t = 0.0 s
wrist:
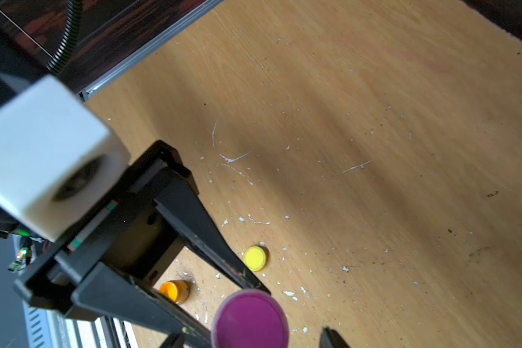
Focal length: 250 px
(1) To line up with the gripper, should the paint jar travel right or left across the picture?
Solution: right
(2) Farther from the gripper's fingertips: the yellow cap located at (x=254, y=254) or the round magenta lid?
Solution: the yellow cap
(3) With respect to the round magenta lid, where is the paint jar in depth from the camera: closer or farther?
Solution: farther
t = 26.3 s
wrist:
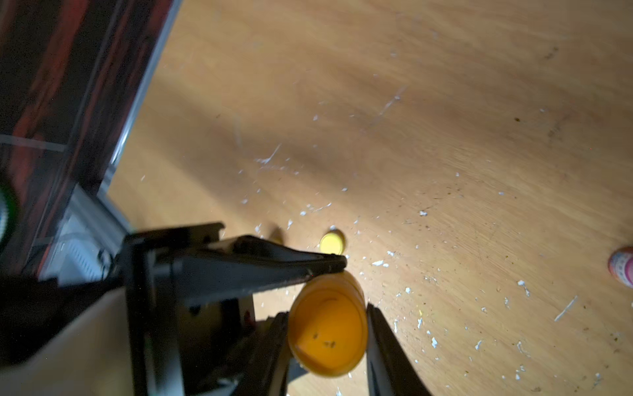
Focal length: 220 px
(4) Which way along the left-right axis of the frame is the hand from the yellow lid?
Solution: left
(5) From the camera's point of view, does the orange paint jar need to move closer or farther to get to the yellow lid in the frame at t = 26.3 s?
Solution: farther
